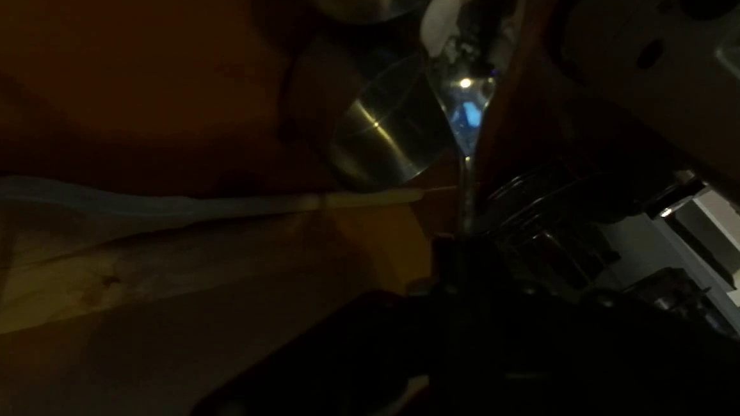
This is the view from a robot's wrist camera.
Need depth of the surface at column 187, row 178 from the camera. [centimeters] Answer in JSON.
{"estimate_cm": 26.4}
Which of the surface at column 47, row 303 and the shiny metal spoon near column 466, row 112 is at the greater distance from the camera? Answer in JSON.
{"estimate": "surface at column 47, row 303"}
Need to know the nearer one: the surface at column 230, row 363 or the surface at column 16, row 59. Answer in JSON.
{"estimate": "surface at column 16, row 59"}
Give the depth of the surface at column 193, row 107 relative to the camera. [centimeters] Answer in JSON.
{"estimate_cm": 22.0}
